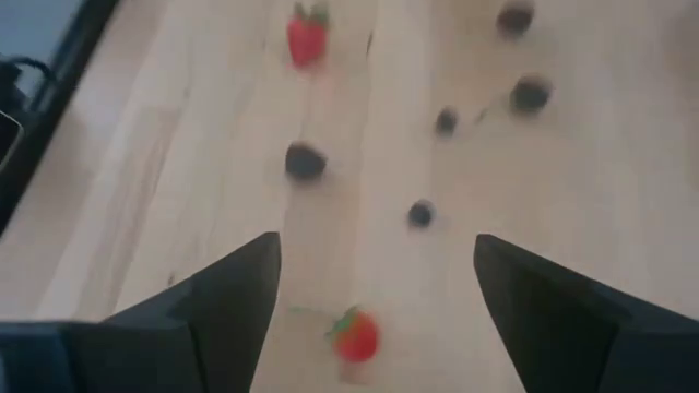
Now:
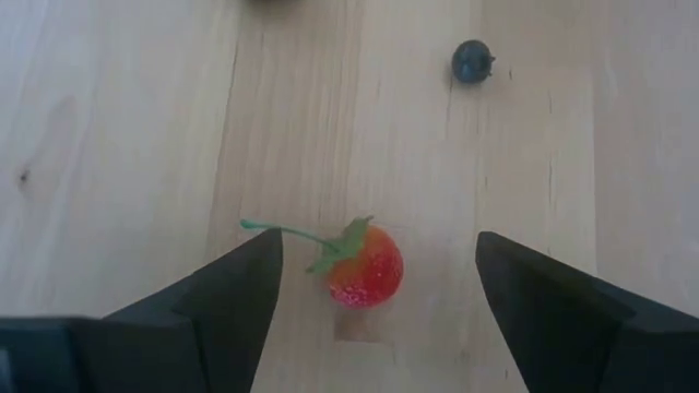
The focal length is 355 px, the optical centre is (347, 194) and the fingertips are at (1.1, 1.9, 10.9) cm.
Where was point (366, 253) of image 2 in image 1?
[356, 328]
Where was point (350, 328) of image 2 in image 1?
[350, 375]
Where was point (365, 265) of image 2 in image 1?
[355, 335]
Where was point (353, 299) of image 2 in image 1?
[349, 356]
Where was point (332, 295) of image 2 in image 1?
[336, 352]
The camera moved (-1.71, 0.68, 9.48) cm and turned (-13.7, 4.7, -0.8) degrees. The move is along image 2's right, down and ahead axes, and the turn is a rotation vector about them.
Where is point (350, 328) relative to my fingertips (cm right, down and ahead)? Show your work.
In image 1: (350, 375)
Lens distortion: small
Without the rotation = (350, 375) rotated by (13.7, -4.7, 0.8) degrees = (320, 278)
Shift in y = 278 - 328 = -50 px
Pixels from centre = 278 - 194 = 84 px
Depth = (focal length * move down - pixels from centre * move ahead) / shift = (355 * 0.68 - 84 * 9.48) / (-50) = (241.4 - 796.32) / (-50) = -554.92 / (-50) = 11.1 cm
Right of the camera = (x - centre x) * depth / focal length = (350 - 347) * 11.1 / 355 = 0.1 cm
Down from the camera = (y - centre y) * depth / focal length = (328 - 194) * 11.1 / 355 = 4.2 cm
Offset = (right, down, depth) - fingertips = (0.1, 4.2, 11.1) - (1.1, 1.9, 10.9) = (-1.0, 2.3, 0.2) cm
Would the fingertips close on that exact spot? no
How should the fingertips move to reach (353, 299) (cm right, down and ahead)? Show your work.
In image 1: (349, 356)
Lens distortion: small
Without the rotation = (349, 356) rotated by (13.7, -4.7, 0.8) degrees = (319, 262)
Shift in y = 262 - 299 = -37 px
Pixels from centre = 262 - 194 = 68 px
Depth = (focal length * move down - pixels from centre * move ahead) / shift = (355 * 0.68 - 68 * 9.48) / (-37) = (241.4 - 644.64) / (-37) = -403.24 / (-37) = 10.9 cm
Right of the camera = (x - centre x) * depth / focal length = (353 - 347) * 10.9 / 355 = 0.2 cm
Down from the camera = (y - centre y) * depth / focal length = (299 - 194) * 10.9 / 355 = 3.2 cm
Offset = (right, down, depth) - fingertips = (0.2, 3.2, 10.9) - (1.1, 1.9, 10.9) = (-0.9, 1.3, 0.0) cm
Would the fingertips close on that exact spot? maybe
